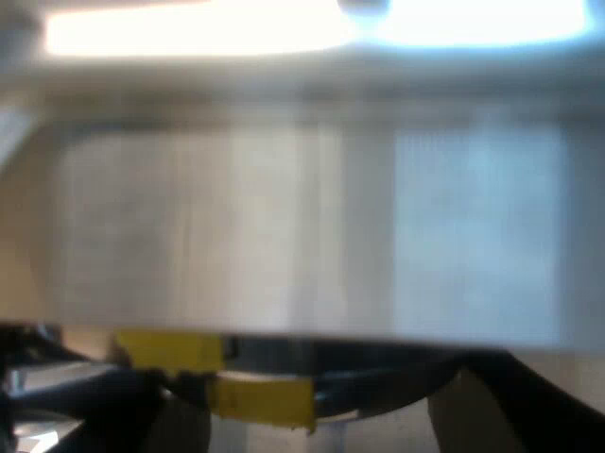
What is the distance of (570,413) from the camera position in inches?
2.97

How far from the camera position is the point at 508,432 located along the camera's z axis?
0.254 ft

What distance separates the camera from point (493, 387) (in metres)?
0.084

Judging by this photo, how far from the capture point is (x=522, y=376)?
86 millimetres

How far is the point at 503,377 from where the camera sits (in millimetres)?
86
